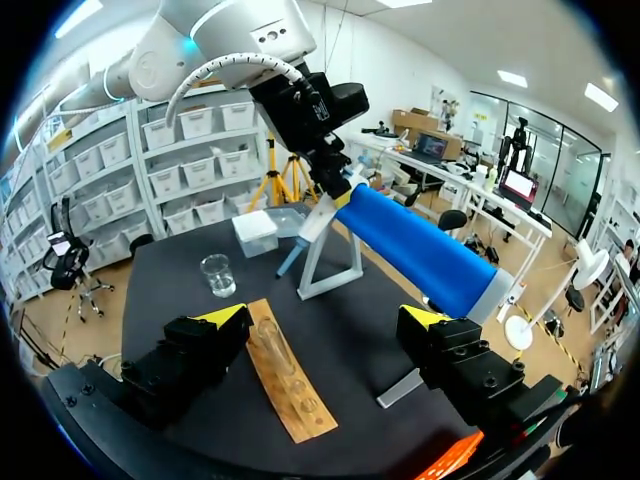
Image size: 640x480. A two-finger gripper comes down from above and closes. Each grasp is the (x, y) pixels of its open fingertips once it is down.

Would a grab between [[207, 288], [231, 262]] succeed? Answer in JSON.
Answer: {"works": true}

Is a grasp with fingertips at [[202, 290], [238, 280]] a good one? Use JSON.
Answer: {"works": false, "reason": "slips"}

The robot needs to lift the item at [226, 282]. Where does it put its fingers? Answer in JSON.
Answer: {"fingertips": [[202, 281], [235, 267]]}

